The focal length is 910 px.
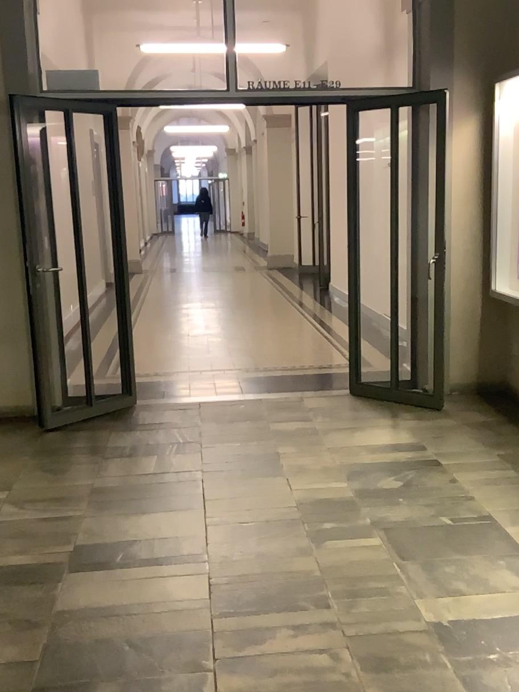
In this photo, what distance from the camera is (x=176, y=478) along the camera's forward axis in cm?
488

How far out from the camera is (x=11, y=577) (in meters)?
3.69

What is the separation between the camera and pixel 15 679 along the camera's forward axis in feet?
9.52

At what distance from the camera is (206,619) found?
3.25 meters

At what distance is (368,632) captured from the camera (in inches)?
122

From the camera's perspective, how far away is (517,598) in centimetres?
331

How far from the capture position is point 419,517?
165 inches

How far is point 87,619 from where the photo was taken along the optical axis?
329 centimetres
